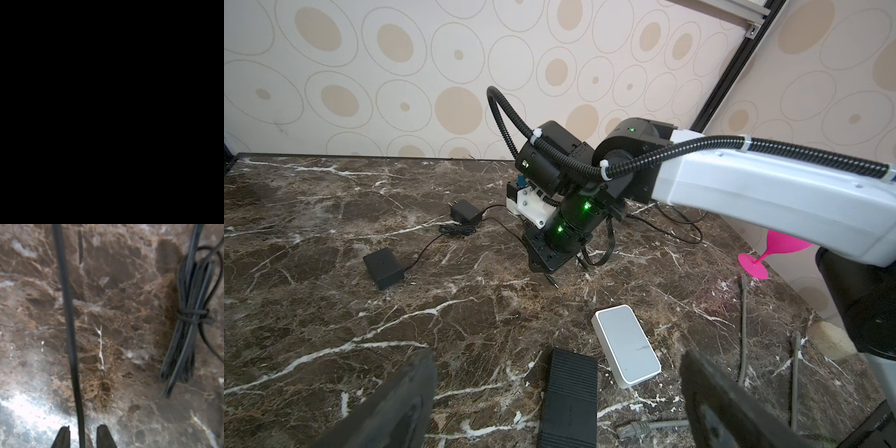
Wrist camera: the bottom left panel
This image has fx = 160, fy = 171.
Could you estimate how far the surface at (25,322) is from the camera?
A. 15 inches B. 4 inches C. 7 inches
B. 4 inches
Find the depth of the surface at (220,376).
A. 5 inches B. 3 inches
A. 5 inches
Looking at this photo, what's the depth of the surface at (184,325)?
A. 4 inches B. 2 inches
A. 4 inches
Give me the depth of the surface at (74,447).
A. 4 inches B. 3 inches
A. 4 inches
